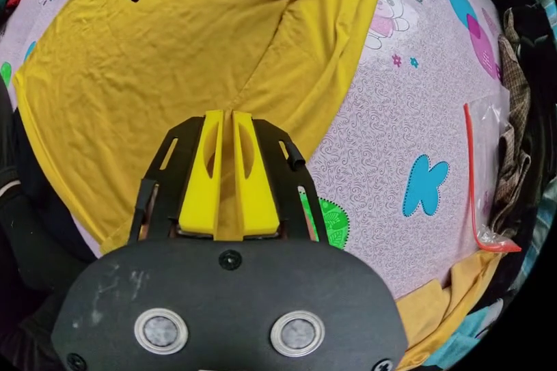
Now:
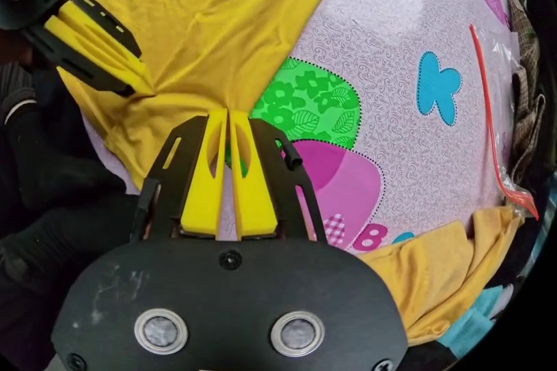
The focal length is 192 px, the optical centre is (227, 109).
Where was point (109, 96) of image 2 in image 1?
[97, 206]
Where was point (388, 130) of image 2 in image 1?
[372, 238]
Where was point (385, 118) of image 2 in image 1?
[370, 230]
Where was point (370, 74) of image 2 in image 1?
[362, 195]
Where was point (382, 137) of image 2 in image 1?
[366, 245]
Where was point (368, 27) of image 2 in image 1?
[365, 145]
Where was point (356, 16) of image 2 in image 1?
[355, 134]
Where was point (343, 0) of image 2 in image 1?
[344, 116]
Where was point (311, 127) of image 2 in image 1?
hidden
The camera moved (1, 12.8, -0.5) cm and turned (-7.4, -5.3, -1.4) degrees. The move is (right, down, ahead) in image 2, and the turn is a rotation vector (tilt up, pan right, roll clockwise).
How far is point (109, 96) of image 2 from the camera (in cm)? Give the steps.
Match in image 1: (97, 206)
Lens distortion: too large to triangulate
Depth ≈ 26.6 cm
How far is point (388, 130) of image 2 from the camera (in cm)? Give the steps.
Match in image 1: (372, 238)
Lens distortion: too large to triangulate
Depth ≈ 18.5 cm
